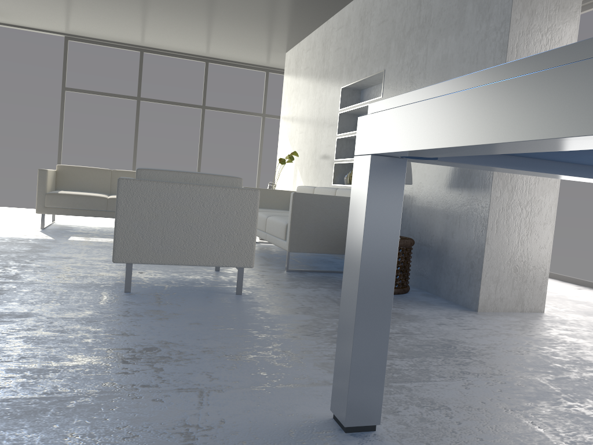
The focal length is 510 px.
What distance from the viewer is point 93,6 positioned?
5.90 meters

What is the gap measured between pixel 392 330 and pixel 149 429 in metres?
1.39

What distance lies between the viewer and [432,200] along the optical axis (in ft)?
11.5

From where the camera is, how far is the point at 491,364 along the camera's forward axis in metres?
2.01

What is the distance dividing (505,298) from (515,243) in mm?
330

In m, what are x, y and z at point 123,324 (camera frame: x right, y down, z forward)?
(-0.71, 0.42, 2.11)

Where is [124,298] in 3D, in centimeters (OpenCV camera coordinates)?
(-85, 38, 255)

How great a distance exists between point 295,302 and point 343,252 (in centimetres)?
116

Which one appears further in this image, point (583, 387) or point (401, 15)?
point (401, 15)

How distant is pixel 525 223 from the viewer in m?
3.02

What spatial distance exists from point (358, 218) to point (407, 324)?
4.50 feet

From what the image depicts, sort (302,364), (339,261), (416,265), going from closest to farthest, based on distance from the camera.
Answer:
(302,364) < (416,265) < (339,261)

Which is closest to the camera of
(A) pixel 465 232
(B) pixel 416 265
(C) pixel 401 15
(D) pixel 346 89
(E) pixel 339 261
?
(A) pixel 465 232

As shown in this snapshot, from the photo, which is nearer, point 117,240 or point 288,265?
point 117,240

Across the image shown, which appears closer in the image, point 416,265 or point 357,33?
point 416,265

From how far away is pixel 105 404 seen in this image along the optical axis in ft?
4.49

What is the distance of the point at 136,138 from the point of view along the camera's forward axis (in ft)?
25.1

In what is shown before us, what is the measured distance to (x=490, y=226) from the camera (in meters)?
2.95

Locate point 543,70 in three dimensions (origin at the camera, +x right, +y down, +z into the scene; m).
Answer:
(0.36, -0.22, 0.75)

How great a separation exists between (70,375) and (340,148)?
4.04m

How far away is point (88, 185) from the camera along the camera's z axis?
5.71m

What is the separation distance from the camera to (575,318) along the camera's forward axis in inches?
119

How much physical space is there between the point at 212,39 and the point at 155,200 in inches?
188
